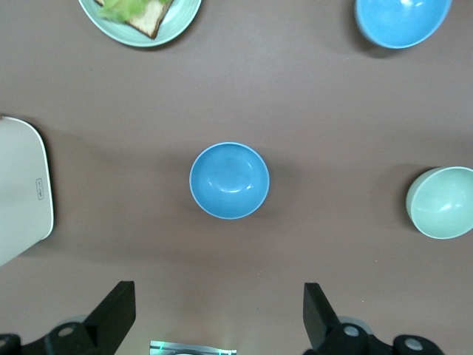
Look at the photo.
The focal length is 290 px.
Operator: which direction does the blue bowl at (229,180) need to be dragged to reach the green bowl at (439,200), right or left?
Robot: Right
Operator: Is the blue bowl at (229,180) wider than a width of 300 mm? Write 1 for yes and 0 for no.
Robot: 0
